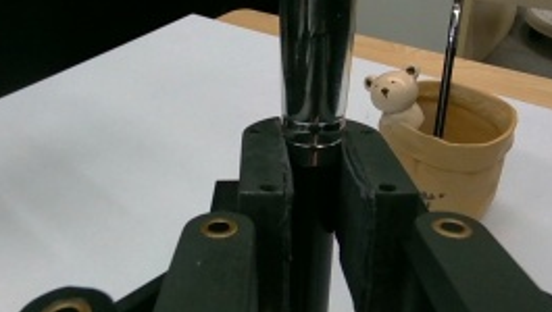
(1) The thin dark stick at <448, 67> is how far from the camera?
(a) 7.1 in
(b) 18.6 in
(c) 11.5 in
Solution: (c)
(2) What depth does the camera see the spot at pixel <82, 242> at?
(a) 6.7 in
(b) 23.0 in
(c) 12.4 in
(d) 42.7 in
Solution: (c)
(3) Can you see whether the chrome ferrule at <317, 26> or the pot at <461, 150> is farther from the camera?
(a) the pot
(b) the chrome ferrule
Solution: (a)
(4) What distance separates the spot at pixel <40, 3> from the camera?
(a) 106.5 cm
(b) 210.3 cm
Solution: (a)
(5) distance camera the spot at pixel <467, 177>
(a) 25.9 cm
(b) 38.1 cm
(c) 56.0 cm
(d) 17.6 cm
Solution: (a)
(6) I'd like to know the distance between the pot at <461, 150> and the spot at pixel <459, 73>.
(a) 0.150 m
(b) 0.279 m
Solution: (b)
